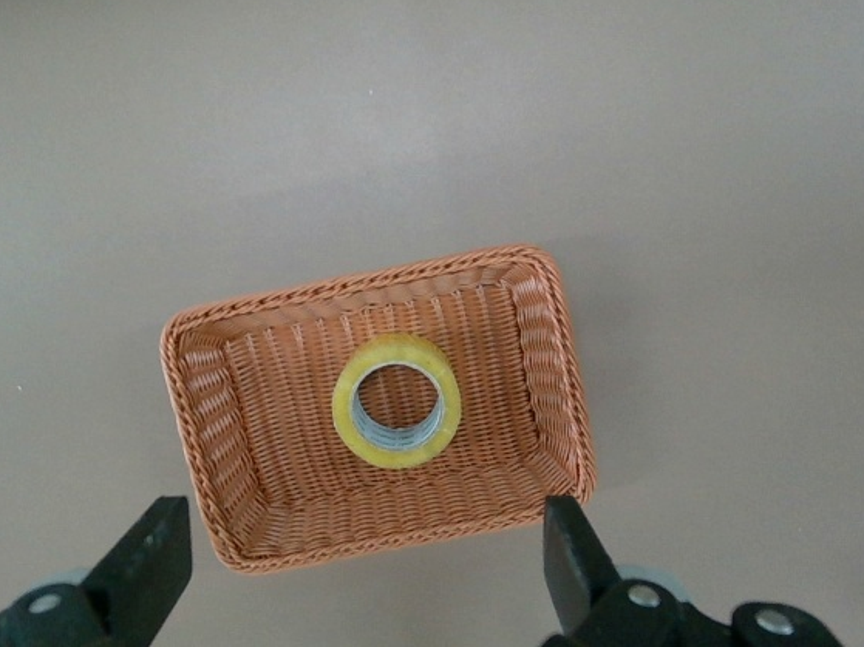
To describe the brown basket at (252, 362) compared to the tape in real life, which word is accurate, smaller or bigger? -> bigger
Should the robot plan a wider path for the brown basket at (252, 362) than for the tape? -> yes
